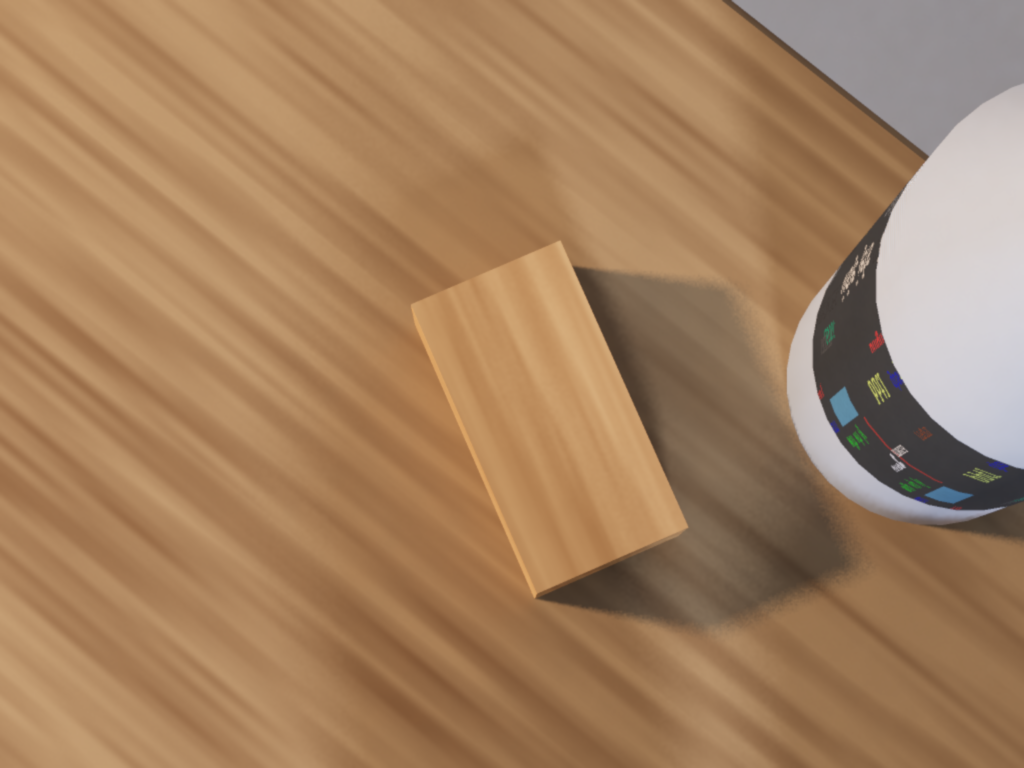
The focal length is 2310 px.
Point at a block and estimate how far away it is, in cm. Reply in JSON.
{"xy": [548, 419], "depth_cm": 45.9}
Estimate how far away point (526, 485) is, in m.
0.46
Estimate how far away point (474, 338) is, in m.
0.46
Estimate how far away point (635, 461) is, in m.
0.46
